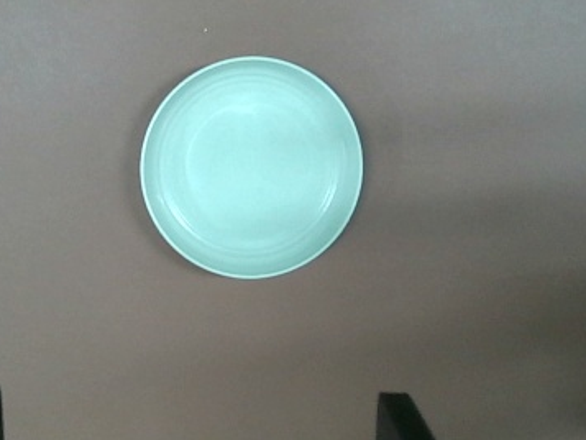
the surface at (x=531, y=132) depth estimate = 21.8 inches
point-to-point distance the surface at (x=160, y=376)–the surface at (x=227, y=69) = 10.9 inches
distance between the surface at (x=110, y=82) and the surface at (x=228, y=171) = 4.8 inches
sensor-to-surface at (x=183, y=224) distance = 21.1 inches
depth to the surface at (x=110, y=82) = 20.1 inches
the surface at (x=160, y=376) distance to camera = 22.3 inches
